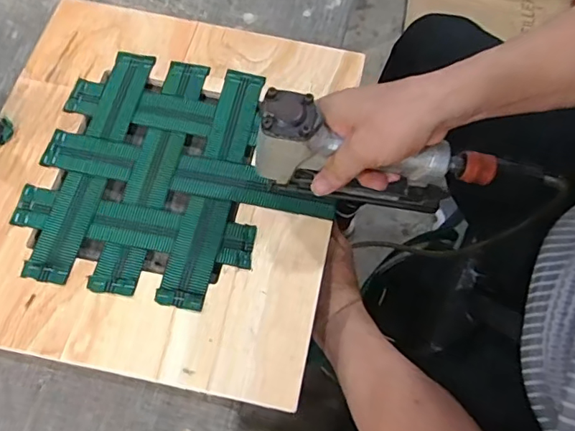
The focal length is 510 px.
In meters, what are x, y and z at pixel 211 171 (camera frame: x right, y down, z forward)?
(-0.084, -0.048, 0.561)

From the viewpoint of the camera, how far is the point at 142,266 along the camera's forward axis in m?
0.519

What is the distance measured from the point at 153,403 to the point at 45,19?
0.508 metres

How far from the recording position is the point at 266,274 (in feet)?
1.687

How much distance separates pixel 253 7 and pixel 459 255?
41.3cm

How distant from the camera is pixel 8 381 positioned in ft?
1.546

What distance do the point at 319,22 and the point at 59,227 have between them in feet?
1.345

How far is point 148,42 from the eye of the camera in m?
0.625

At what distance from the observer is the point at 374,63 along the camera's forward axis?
4.219ft

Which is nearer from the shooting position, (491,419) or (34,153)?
(491,419)

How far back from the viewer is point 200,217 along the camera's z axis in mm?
537

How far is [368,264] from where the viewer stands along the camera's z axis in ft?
3.738

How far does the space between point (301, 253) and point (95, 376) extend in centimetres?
23.1

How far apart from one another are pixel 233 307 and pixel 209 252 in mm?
63

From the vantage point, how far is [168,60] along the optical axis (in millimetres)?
613

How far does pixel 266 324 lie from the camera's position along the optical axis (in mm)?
491

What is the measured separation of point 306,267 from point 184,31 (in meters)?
0.339

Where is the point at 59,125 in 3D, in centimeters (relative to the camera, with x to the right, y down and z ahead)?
(-26.3, -10.3, 57.5)

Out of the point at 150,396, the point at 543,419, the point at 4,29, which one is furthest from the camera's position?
the point at 4,29

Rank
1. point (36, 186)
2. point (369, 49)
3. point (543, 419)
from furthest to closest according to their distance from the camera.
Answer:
point (369, 49) > point (36, 186) > point (543, 419)

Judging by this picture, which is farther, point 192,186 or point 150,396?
point 192,186

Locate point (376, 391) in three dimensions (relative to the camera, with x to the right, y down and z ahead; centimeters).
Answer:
(7.9, 15.7, 46.8)

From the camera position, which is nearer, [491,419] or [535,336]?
[535,336]
